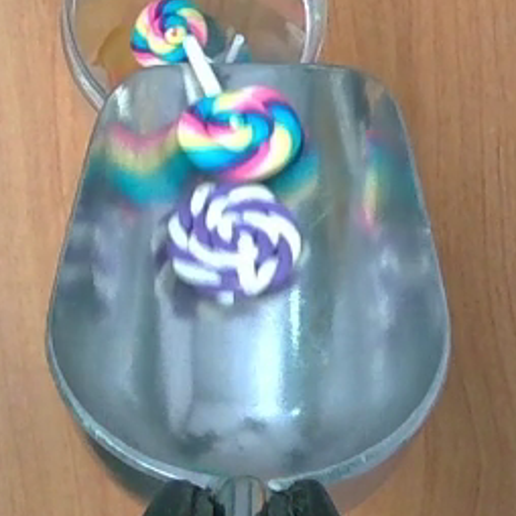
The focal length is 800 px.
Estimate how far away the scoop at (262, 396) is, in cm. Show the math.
Real span ≈ 4.7 cm
Endpoints: (61, 396), (437, 396)
Span in the image = 437 - 61 = 376 px
Distance = focal length · real span / span in the image = 800 · 4.7 / 376 = 10.0 cm
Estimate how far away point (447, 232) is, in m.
0.316
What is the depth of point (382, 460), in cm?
9.8
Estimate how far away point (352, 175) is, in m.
0.129
